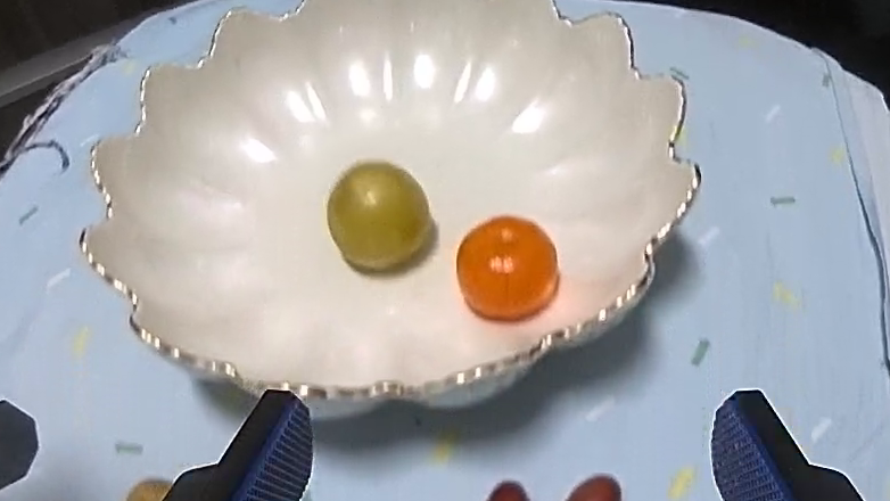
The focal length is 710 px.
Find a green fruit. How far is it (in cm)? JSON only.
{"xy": [378, 218], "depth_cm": 30.8}
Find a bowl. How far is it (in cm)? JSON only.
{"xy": [511, 109], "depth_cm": 39.4}
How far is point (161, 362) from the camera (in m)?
0.30
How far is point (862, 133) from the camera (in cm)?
38.5
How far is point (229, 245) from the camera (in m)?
0.34
